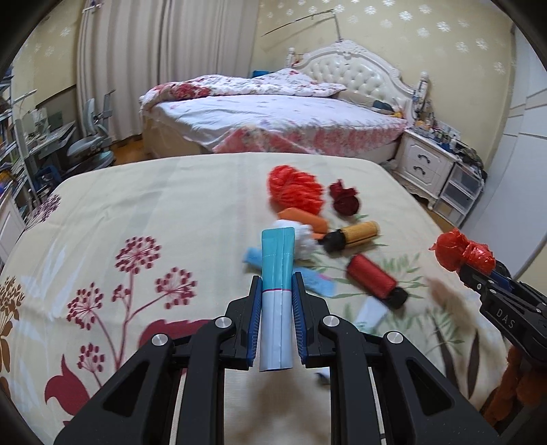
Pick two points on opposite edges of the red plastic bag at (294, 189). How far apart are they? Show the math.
Actual span ≈ 7.2 cm
Opposite edges: (268, 179), (323, 201)
Span in the image = √((323 − 268)² + (201 − 179)²) = 59 px
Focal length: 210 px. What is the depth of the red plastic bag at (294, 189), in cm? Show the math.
Depth = focal length × actual span ÷ span in the image = 210 × 7.2 ÷ 59 = 25.6 cm
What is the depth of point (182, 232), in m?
0.218
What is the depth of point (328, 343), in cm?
6.9
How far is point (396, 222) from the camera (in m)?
0.272
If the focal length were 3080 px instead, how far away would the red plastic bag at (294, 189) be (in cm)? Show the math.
Depth = focal length × actual span ÷ span in the image = 3080 × 7.2 ÷ 59 = 375.9 cm
